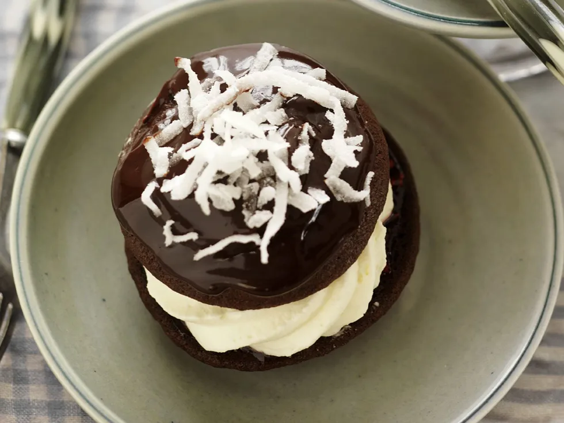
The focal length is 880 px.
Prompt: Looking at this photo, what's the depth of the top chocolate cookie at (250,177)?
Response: Approx. 7.9 inches

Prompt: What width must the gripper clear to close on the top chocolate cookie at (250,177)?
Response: Approx. 2.6 inches

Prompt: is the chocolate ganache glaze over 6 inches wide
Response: No

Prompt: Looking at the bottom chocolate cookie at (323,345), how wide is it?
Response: Approx. 2.9 inches

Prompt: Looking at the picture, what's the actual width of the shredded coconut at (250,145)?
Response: Approx. 2.1 inches

